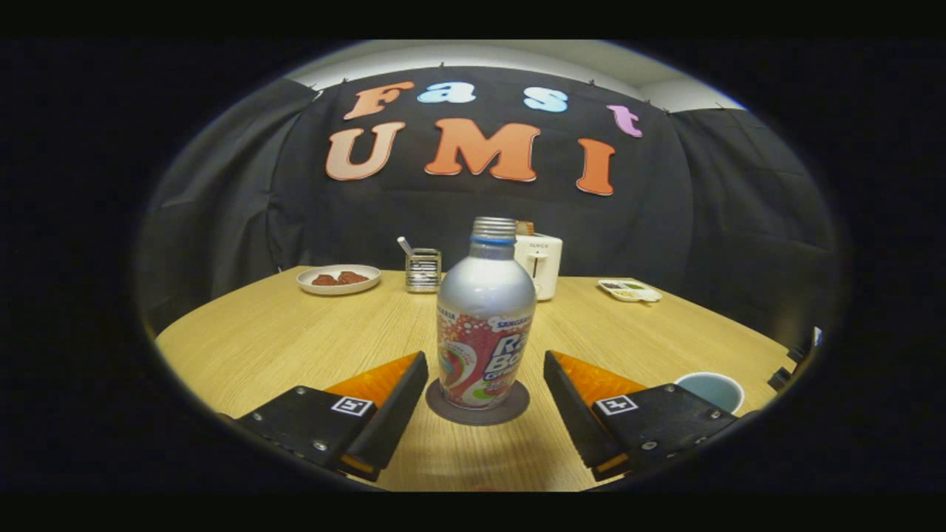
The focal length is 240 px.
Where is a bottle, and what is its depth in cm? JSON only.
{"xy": [485, 325], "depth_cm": 13.7}
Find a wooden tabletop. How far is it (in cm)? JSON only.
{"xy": [295, 332], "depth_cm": 26.1}
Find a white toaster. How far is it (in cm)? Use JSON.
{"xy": [543, 262], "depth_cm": 46.8}
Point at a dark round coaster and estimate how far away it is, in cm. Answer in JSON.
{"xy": [477, 414], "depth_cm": 16.7}
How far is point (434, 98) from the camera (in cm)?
65.6
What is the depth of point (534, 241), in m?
0.46
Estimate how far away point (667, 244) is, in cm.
77.0
